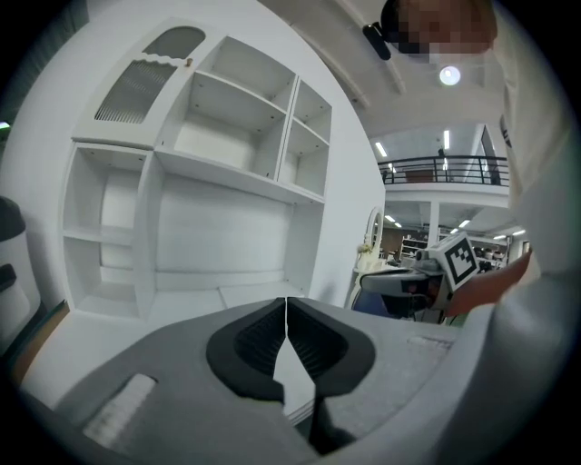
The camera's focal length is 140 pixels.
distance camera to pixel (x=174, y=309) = 37.2 centimetres
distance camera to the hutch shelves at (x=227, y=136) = 56.2 centimetres
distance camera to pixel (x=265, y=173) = 54.4 centimetres
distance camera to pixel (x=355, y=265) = 158.2 centimetres
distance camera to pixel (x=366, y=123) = 367.7 centimetres
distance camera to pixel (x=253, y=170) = 65.0 centimetres
